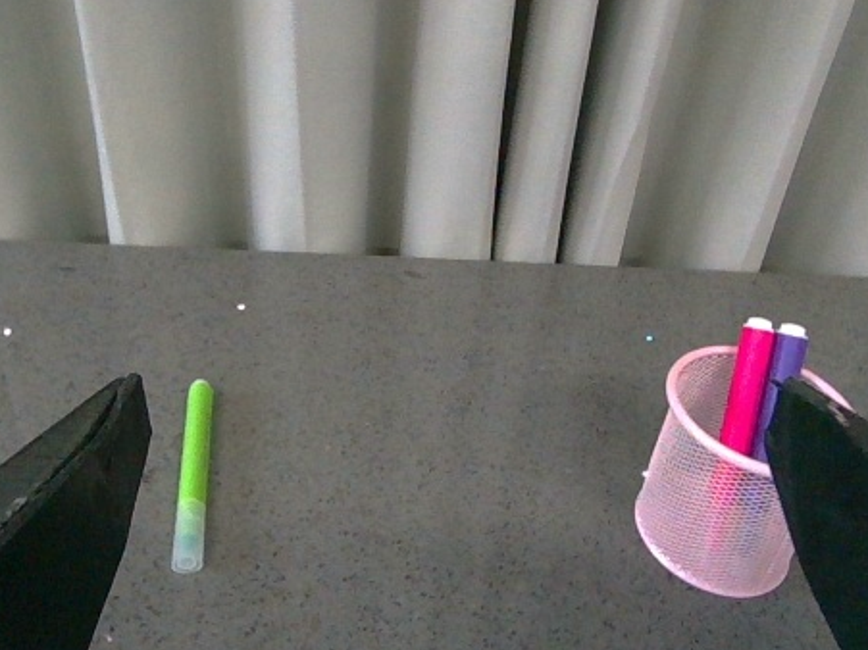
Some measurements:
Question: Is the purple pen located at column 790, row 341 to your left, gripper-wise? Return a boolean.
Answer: False

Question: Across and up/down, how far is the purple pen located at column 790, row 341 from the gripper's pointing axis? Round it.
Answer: Go 0.18 m right and 0.15 m down.

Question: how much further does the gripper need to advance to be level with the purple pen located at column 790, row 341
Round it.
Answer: Around 0.21 m forward.

